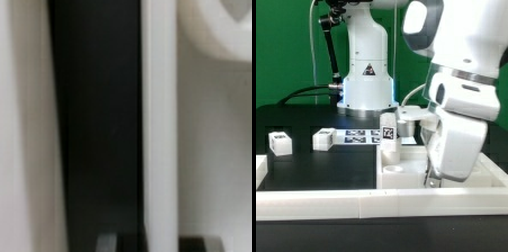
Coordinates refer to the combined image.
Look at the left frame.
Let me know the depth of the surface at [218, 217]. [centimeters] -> Roughly 8.2 cm from the viewpoint.
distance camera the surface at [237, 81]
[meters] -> 0.078 m or so.
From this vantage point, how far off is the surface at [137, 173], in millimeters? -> It's roughly 99 mm from the lens.
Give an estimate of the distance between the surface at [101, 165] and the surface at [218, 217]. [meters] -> It's about 0.042 m.
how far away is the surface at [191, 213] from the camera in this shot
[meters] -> Close to 0.082 m.
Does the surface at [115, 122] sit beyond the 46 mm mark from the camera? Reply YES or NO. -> YES
